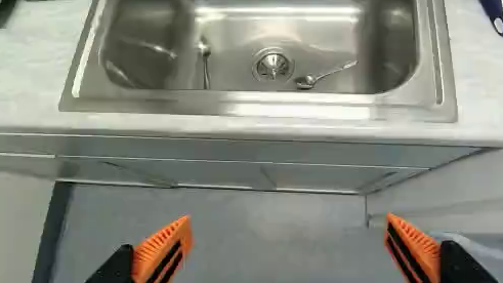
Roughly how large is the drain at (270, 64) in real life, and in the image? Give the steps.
True size ~ 10.4 cm
Edges: (254, 64), (293, 64)
Apparent size = 293 - 254 = 39 px
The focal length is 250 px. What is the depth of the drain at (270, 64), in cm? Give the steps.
Distance = focal length * true size / apparent size = 250 * 10.4 / 39 = 66.7 cm
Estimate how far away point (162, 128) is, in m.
0.390
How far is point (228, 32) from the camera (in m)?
0.664
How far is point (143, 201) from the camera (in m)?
1.235
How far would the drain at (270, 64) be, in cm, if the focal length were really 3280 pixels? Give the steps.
Distance = focal length * true size / apparent size = 3280 * 10.4 / 39 = 874.7 cm
